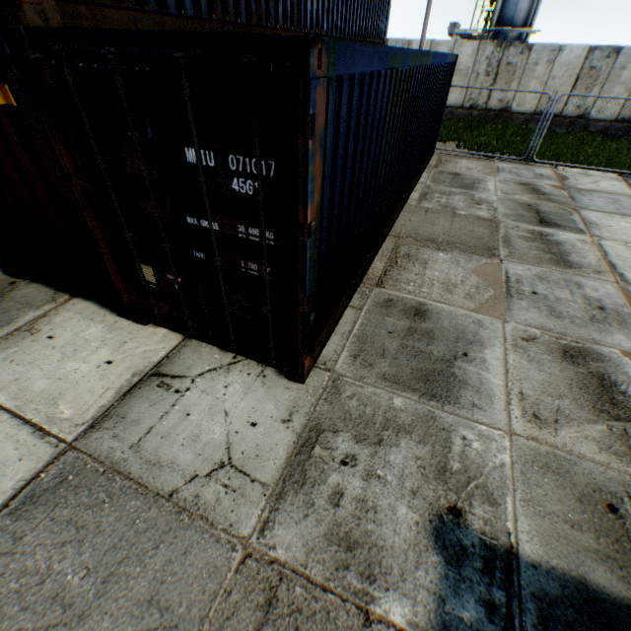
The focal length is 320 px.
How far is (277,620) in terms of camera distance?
2.13 metres

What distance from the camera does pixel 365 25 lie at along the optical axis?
9109mm

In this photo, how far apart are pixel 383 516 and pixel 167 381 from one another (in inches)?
104

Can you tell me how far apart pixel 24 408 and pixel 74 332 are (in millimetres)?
1156

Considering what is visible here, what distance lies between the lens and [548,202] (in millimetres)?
8633

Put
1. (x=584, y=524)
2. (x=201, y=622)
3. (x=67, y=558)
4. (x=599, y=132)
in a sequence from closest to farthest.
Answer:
(x=201, y=622), (x=67, y=558), (x=584, y=524), (x=599, y=132)

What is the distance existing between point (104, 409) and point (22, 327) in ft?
6.80

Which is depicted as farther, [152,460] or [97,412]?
[97,412]

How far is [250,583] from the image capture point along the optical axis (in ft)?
7.47

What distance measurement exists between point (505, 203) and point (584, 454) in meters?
7.31

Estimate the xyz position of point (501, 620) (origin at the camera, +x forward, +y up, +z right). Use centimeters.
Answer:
(217, -210, 128)

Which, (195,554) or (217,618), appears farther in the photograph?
(195,554)

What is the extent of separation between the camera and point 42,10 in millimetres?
2574

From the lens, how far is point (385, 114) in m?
3.93

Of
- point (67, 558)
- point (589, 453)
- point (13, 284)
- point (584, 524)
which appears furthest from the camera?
point (13, 284)

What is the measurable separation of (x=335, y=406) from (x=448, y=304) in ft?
8.69

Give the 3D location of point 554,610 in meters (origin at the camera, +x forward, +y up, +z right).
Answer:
(2.22, -2.08, 1.68)

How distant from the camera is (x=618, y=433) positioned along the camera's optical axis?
3.31 meters

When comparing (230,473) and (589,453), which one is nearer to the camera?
(230,473)

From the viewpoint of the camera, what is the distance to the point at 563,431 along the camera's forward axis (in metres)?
3.30

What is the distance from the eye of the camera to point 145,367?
3756mm

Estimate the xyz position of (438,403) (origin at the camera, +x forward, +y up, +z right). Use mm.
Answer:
(3508, -981, 1365)

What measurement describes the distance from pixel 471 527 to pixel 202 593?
2.12 meters
